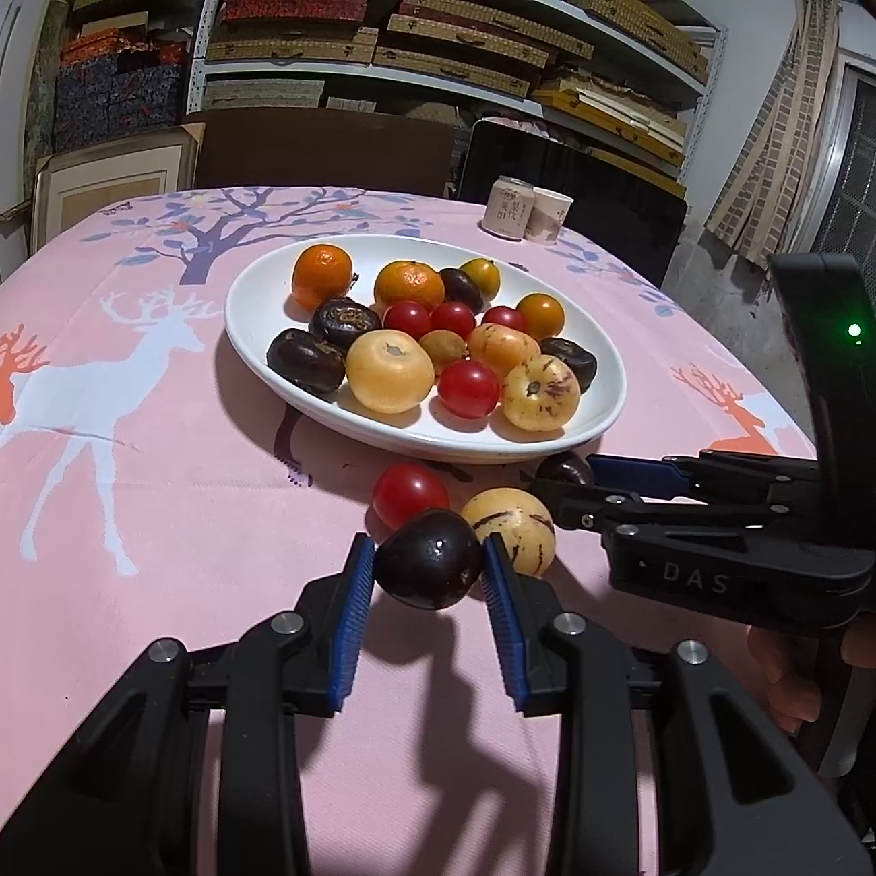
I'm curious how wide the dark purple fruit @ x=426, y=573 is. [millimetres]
31 millimetres
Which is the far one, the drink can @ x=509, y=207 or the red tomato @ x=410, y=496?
the drink can
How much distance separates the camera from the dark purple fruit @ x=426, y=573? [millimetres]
109 millimetres
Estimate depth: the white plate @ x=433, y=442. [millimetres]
159 millimetres
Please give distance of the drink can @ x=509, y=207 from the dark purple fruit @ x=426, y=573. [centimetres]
56.5 centimetres
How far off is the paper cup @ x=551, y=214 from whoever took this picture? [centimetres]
54.1 centimetres
